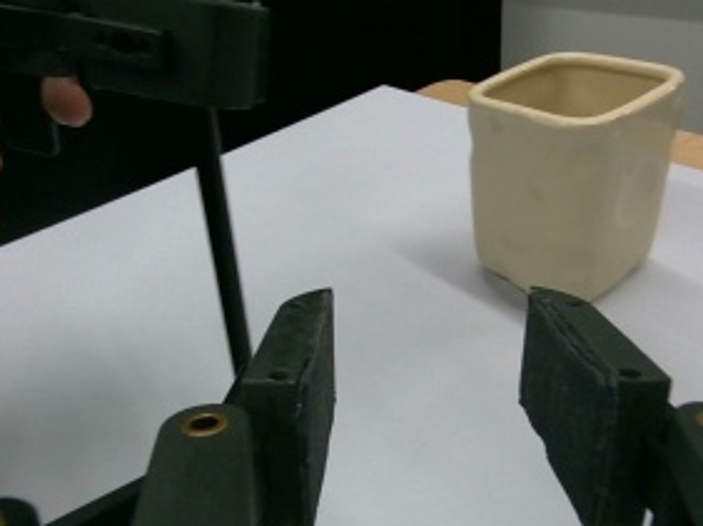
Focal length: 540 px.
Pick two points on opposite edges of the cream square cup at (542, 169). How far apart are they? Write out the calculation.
Actual span ≈ 9.6 cm
Opposite edges: (471, 160), (664, 185)
Apparent span = √((664 − 471)² + (185 − 160)²) = 195 px
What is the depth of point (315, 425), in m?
0.082
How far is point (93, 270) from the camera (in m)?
0.398
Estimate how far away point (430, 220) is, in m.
0.384
